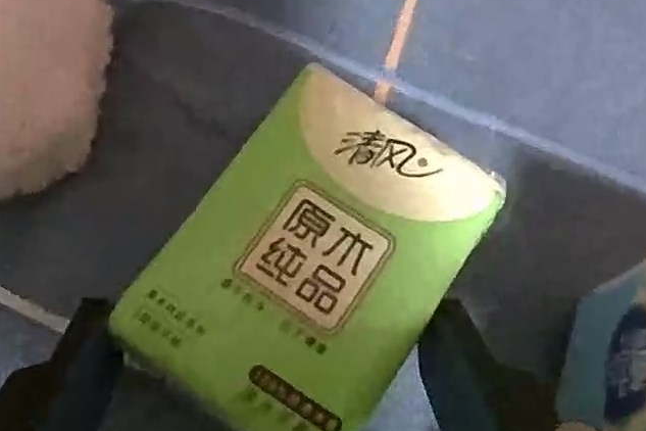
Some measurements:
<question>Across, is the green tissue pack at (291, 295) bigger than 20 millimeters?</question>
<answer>Yes</answer>
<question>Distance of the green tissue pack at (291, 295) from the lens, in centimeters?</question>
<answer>10.6 centimeters</answer>
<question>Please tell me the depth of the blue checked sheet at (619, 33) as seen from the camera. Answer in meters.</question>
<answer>0.178 meters</answer>
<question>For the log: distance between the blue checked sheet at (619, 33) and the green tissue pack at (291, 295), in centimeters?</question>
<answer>14.6 centimeters</answer>
